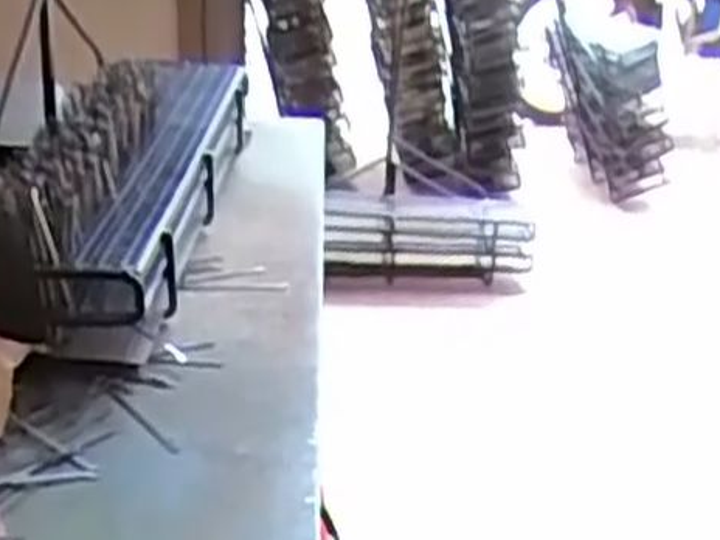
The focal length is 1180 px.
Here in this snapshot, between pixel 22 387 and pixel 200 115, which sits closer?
pixel 22 387

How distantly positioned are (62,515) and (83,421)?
0.11m

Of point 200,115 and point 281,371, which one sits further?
point 200,115

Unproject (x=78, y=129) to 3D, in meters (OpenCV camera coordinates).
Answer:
(-0.253, -0.127, 1.110)

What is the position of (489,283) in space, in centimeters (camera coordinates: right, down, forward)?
(30.2, 3.1, 275.0)

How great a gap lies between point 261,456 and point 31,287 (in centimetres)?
24.2

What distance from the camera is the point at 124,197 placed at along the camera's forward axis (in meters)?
1.08

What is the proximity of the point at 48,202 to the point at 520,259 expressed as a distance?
193.4 cm

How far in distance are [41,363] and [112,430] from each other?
10.2 cm

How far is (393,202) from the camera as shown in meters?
2.90

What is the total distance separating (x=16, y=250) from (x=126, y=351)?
114mm

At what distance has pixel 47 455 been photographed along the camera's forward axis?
85.0 cm

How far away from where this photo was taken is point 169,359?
98.4cm

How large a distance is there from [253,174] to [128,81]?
195mm

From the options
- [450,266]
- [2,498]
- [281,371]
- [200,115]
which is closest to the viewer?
[2,498]

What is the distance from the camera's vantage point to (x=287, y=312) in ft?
3.67

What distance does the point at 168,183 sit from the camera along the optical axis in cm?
118.1

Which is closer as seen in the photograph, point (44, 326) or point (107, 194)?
point (44, 326)

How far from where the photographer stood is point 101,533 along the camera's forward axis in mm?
754

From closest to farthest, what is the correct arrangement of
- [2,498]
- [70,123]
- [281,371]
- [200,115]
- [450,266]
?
[2,498], [281,371], [70,123], [200,115], [450,266]

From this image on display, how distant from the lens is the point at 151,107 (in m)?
1.29

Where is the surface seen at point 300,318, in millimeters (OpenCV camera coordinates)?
(-55, 46, 1113)

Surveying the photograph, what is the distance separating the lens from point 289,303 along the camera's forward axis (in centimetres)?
113.5
